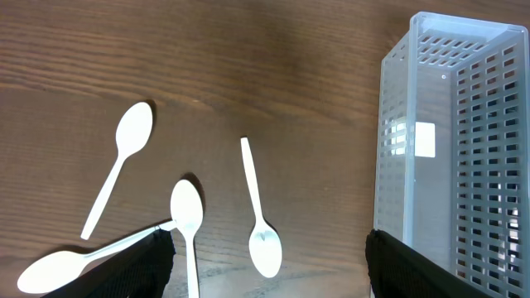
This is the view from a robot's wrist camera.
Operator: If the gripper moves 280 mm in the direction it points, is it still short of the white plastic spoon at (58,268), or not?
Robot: no
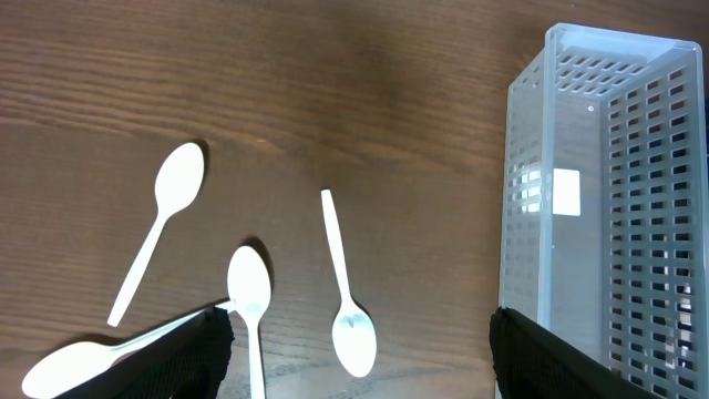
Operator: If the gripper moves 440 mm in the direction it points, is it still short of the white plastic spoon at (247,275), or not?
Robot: no
